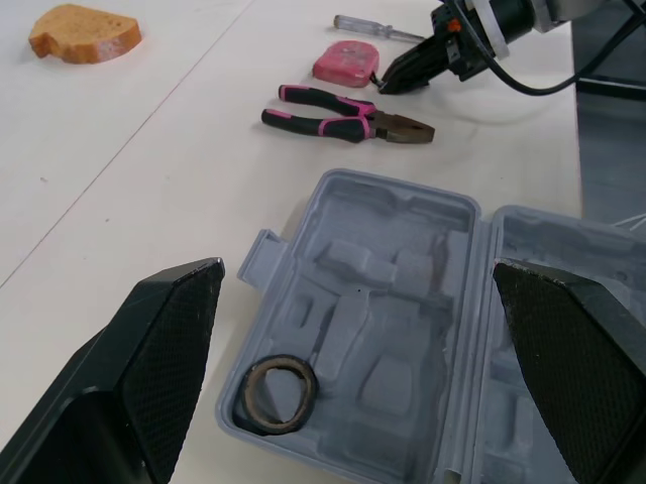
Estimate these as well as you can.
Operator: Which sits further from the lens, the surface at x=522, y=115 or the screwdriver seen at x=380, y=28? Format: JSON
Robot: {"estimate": "screwdriver seen at x=380, y=28"}
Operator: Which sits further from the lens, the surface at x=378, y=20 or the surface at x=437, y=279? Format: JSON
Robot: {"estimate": "surface at x=378, y=20"}
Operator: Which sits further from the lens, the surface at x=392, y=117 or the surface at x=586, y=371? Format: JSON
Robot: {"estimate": "surface at x=392, y=117"}
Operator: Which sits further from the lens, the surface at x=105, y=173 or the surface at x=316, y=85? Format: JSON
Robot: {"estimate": "surface at x=316, y=85"}
